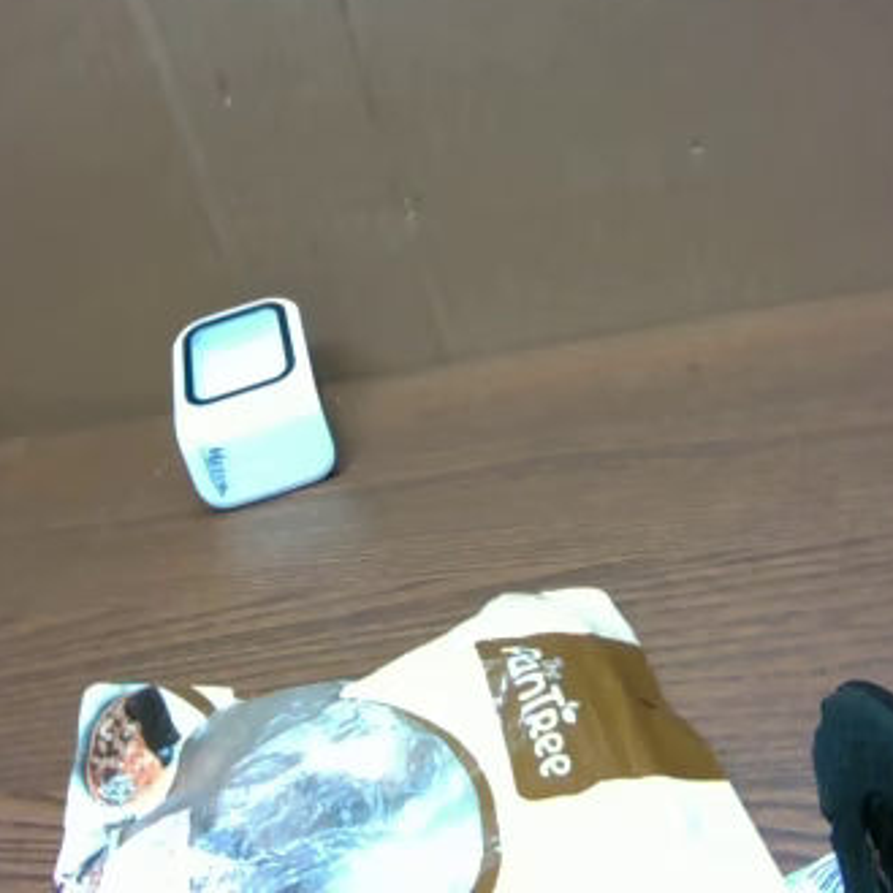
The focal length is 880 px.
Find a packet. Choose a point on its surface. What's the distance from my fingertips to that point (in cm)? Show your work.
Where the fingertips would meet: at (394, 723), depth ~ 9.5 cm
Packet: at (498, 769), depth ~ 27.5 cm
Forward = object depth - fingertip depth = 27.5 - 9.5 = 18.0 cm
Right of the fingertips ~ 3.2 cm
Down from the fingertips ~ 8.1 cm
Total distance = sqrt(forward**2 + right**2 + down**2) = sqrt(18.0**2 + 3.2**2 + 8.1**2) = 20.0 cm
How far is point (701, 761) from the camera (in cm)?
27.0
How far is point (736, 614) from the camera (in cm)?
35.1
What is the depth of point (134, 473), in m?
0.65
